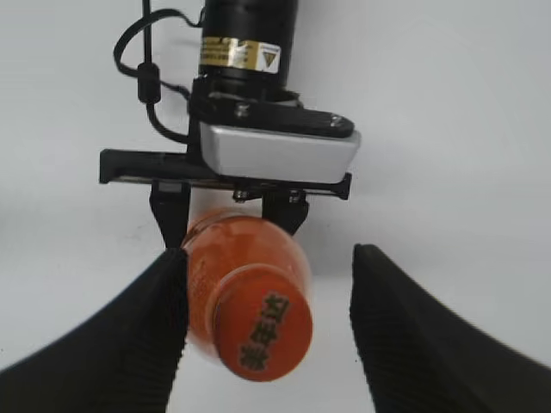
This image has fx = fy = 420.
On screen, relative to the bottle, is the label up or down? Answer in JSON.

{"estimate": "up"}

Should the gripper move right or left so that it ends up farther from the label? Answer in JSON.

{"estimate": "right"}

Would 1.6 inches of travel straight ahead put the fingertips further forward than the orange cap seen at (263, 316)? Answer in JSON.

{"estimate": true}

